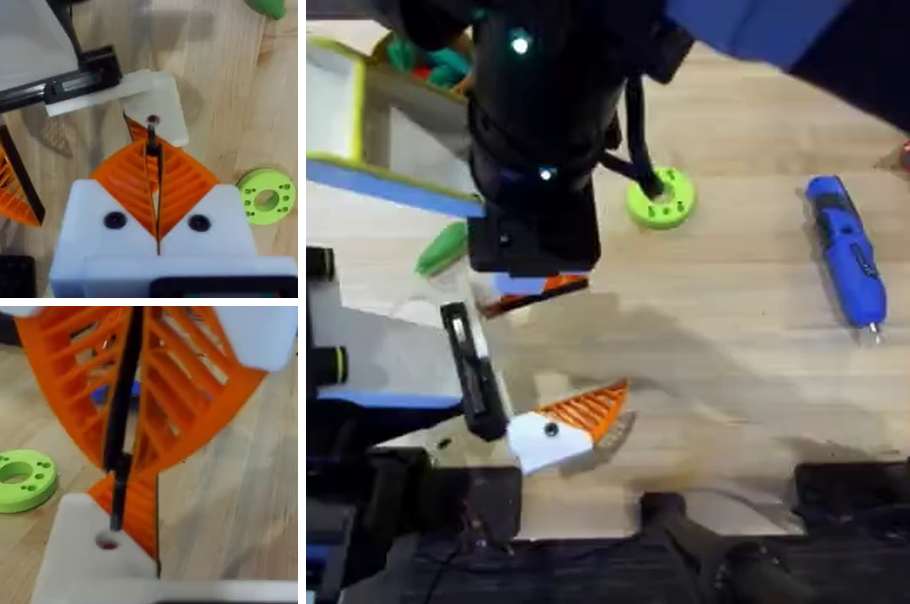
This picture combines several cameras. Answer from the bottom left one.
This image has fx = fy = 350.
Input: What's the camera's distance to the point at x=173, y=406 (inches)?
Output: 5
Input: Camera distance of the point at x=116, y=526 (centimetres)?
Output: 12
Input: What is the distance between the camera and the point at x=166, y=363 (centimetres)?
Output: 13
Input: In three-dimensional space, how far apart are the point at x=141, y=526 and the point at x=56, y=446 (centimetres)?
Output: 34
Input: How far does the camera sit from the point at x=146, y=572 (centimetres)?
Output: 12
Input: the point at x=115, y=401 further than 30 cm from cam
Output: no
